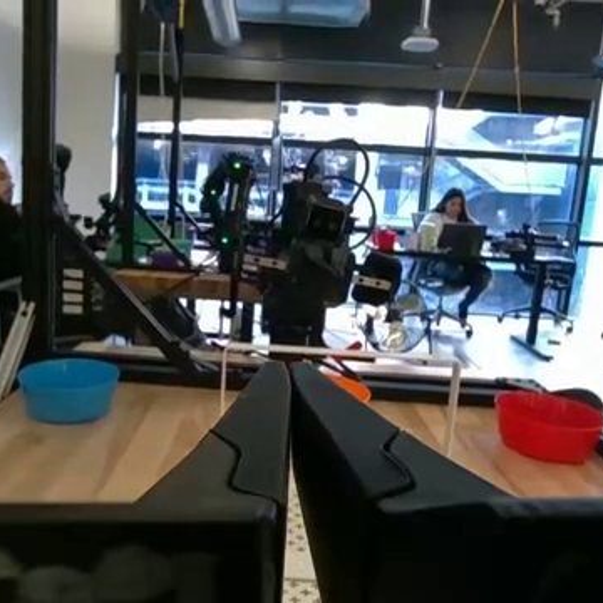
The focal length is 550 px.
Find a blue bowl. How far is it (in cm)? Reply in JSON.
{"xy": [56, 402], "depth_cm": 61.4}
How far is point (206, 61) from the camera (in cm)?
456.0
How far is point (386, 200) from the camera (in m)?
4.700
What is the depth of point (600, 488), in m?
0.548
